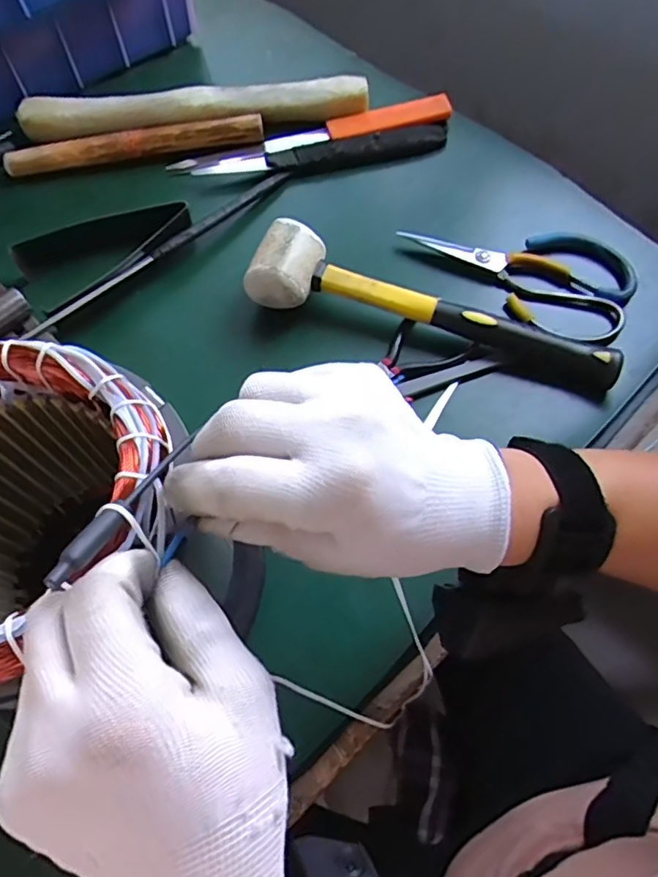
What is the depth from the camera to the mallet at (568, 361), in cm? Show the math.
Opposite edges: (255, 253), (604, 394)
Real size parallel to the image plane ≈ 28.4 cm
Size in pixels = √((604 - 255)² + (394 - 253)²) = 376 px
Focal length ≈ 580 px
Depth = focal length · real size / size in pixels = 580 · 28.4 / 376 = 43.8 cm
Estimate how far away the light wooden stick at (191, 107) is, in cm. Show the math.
Opposite edges: (16, 121), (368, 97)
Real size parallel to the image plane ≈ 33.1 cm
Size in pixels = √((368 - 16)² + (121 - 97)²) = 353 px
Depth = focal length · real size / size in pixels = 580 · 33.1 / 353 = 54.4 cm
